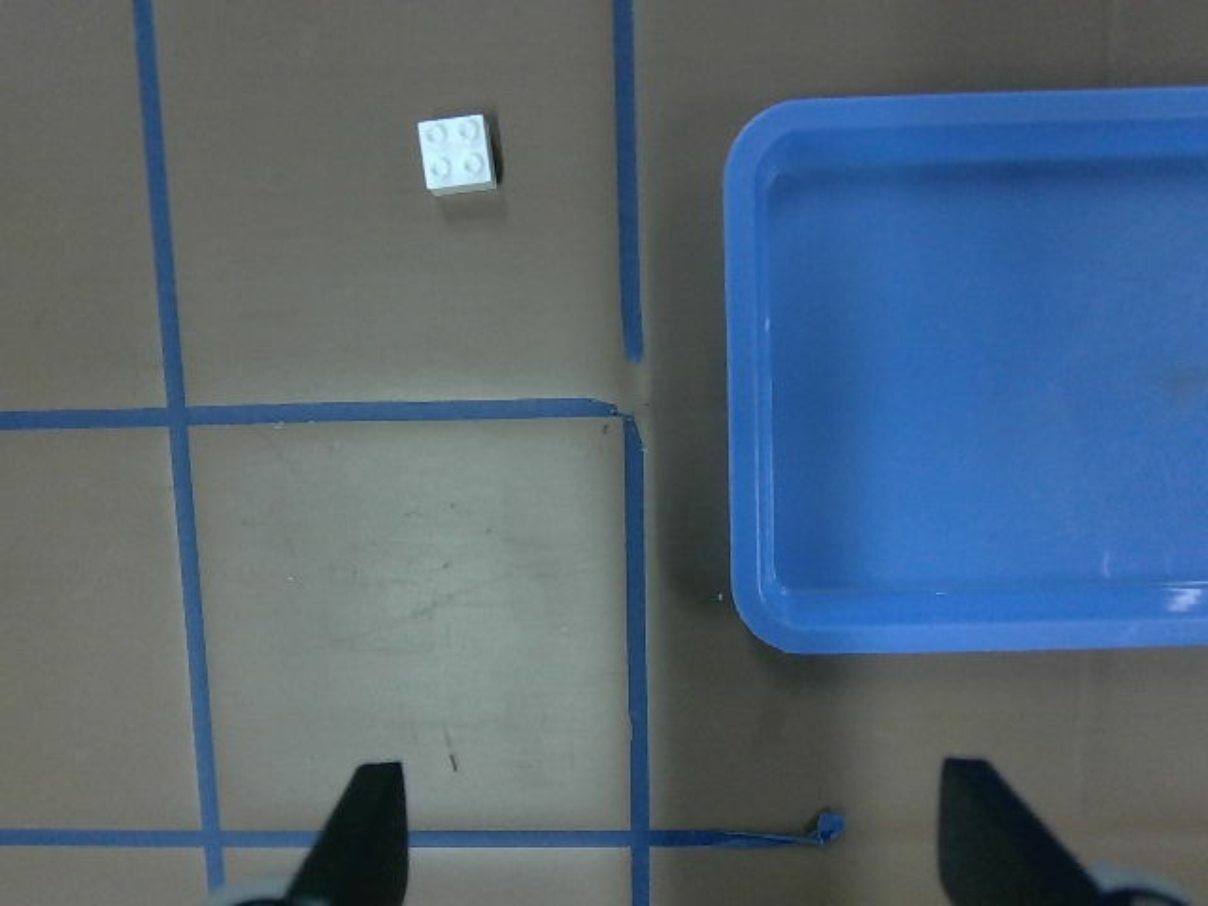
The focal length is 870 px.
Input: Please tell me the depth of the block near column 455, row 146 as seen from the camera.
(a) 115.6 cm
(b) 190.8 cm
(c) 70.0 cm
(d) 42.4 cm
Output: (d)
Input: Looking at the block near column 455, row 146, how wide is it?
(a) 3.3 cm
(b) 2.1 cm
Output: (a)
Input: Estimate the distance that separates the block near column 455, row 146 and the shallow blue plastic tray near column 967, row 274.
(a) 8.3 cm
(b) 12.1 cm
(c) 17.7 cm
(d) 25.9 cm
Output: (d)
